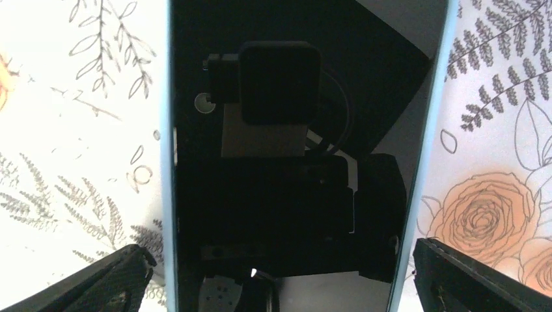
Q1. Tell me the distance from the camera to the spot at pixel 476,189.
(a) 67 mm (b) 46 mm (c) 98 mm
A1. c

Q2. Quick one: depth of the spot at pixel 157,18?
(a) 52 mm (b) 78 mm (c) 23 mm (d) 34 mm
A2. b

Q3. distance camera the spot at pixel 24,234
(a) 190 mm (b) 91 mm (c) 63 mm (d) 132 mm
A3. b

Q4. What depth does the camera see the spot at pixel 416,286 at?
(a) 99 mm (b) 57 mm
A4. a

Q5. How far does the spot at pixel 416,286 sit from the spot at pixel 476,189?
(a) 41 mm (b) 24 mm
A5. a

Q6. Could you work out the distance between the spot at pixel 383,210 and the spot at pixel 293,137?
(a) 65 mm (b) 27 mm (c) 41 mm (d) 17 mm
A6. c

